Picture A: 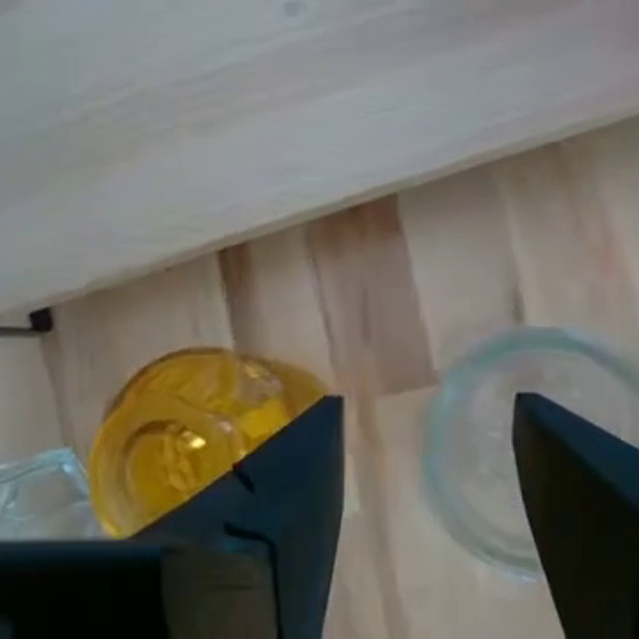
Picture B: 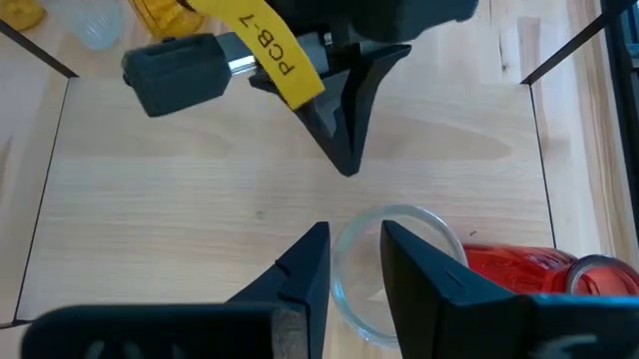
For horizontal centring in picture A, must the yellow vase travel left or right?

right

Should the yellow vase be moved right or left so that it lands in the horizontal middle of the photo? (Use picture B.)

right

